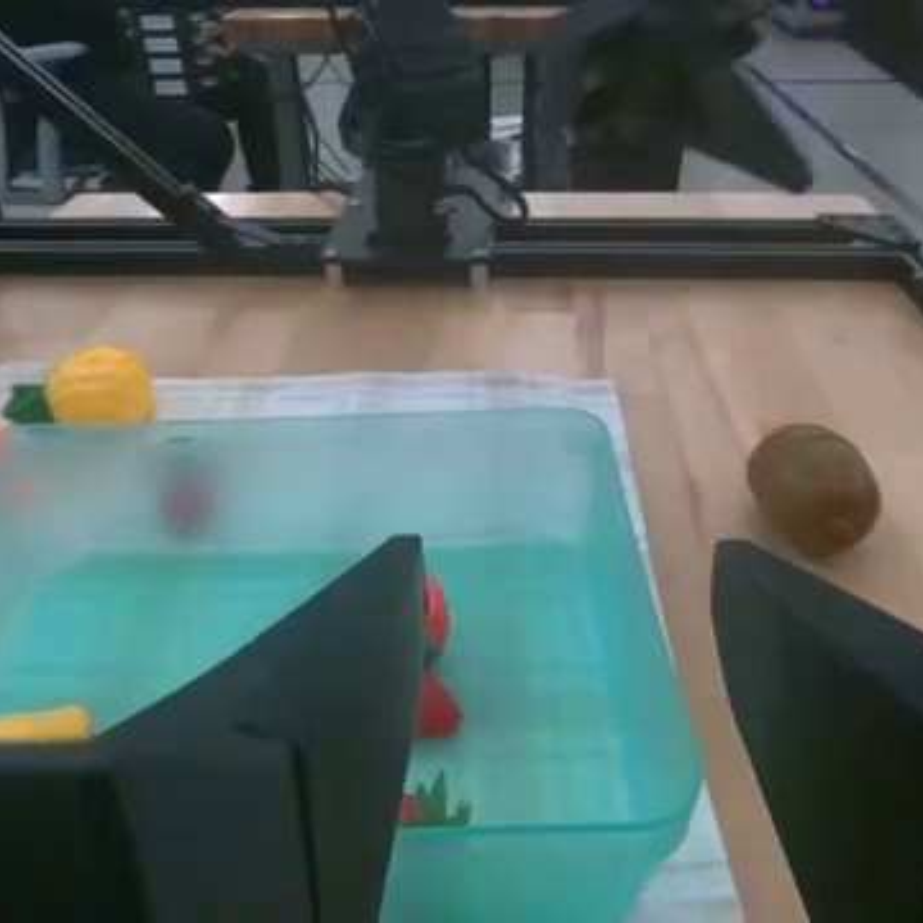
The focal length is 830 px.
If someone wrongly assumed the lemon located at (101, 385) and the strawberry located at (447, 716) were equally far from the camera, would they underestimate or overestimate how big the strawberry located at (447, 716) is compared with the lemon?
Overestimate
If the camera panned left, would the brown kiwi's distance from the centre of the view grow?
Yes
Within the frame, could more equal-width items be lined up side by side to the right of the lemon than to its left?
Yes
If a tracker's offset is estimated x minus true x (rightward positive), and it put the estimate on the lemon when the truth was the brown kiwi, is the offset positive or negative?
Negative
